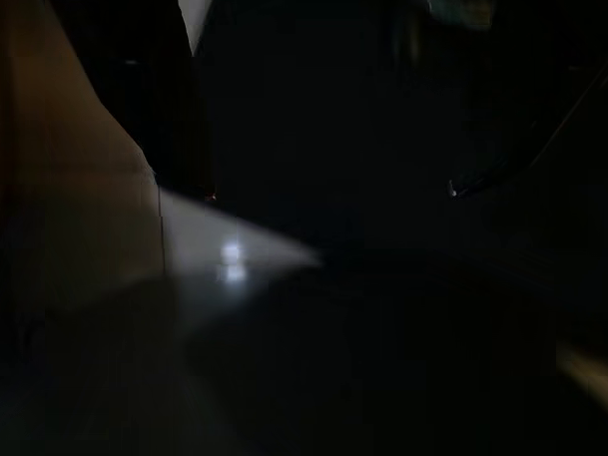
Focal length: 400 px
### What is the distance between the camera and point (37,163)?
~82.2 centimetres

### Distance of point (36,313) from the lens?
~79.7 centimetres

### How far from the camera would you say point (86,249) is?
~83.7 centimetres

